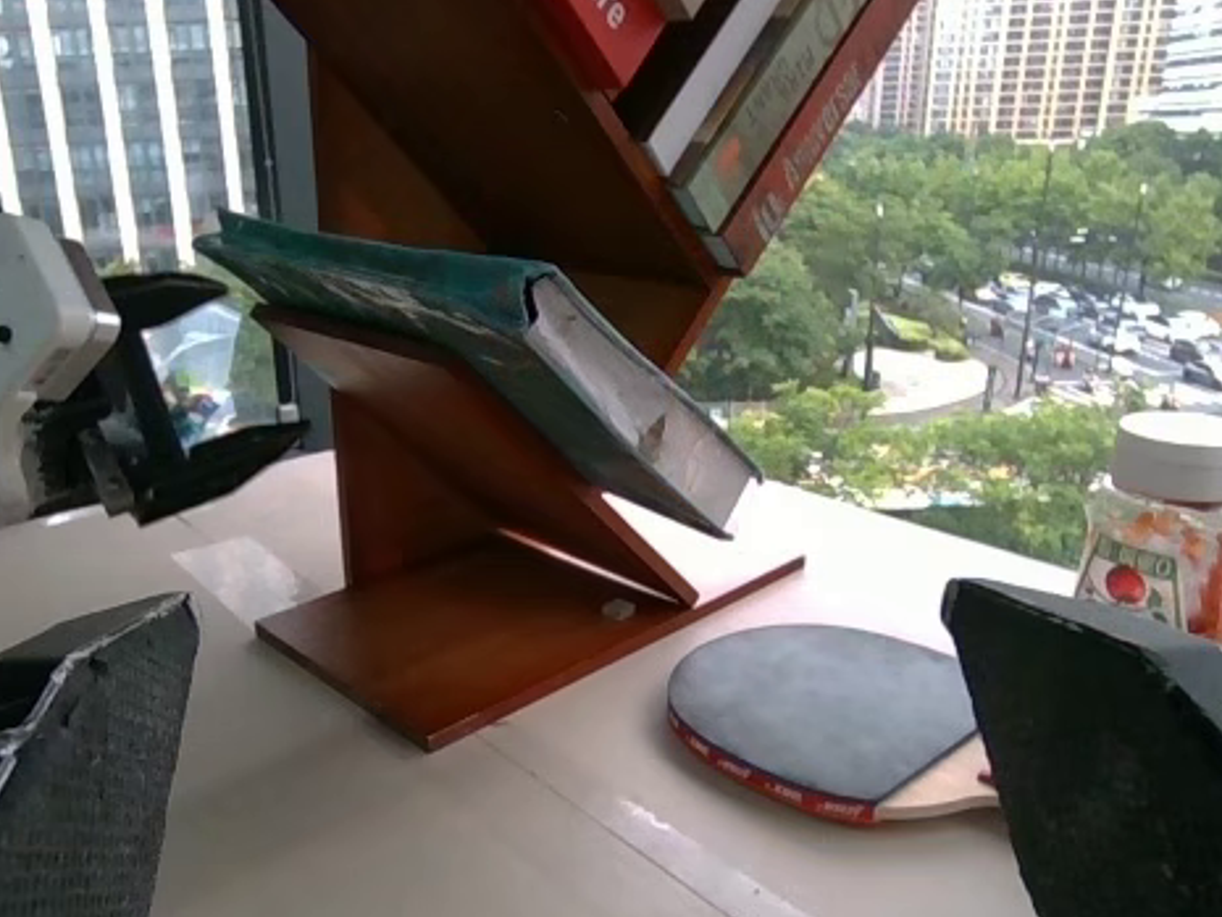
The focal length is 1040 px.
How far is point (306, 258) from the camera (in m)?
0.40
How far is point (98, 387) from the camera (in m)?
0.35
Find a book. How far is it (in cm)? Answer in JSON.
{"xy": [513, 316], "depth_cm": 32.2}
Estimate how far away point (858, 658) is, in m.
0.46
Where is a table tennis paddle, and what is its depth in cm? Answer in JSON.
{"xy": [844, 723], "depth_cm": 41.3}
